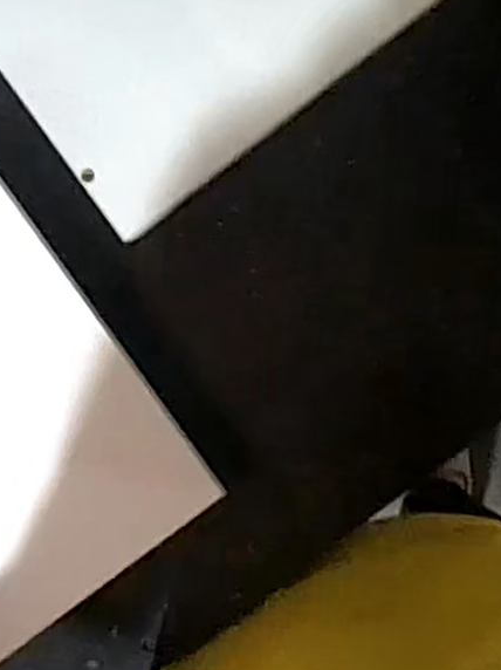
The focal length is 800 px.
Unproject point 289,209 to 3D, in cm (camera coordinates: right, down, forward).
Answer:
(3.3, -10.2, 64.8)

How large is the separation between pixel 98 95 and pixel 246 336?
0.227m

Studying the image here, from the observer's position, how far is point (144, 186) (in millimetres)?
643

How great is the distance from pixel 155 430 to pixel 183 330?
11.6 centimetres

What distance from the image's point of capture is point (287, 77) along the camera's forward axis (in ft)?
2.049

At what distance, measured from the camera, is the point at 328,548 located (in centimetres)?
65.7

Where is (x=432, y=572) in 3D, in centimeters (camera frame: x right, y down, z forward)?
(13.0, 16.8, 55.9)

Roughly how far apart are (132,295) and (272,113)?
0.184m

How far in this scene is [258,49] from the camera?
0.621 metres

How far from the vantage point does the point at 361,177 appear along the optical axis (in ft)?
2.112

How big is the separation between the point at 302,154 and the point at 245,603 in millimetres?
371

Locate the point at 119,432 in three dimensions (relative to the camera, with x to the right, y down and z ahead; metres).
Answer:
(-0.092, 0.070, 0.572)

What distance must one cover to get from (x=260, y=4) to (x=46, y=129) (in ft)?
0.647

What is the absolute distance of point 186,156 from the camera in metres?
0.638

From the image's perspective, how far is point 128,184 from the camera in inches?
25.37

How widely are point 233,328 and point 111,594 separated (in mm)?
243

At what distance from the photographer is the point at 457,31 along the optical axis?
614mm

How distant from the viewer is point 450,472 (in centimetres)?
138.7
